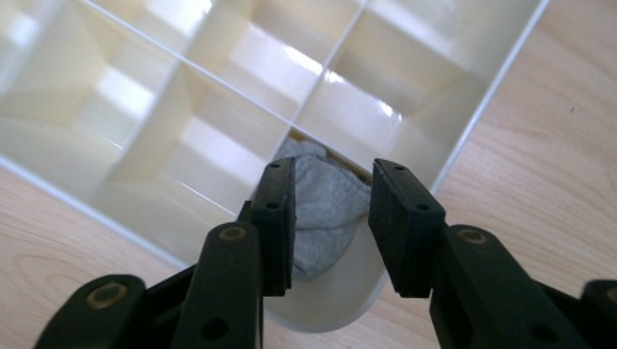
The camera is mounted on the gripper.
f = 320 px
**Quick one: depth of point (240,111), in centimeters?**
19 centimeters.

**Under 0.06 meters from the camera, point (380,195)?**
No.

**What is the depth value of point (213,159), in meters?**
That's 0.19 meters.

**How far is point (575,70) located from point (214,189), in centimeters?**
Approximately 24 centimeters.

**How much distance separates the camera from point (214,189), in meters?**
Roughly 0.19 meters from the viewpoint.

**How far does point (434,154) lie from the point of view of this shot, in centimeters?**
Point (434,154) sits about 13 centimeters away.

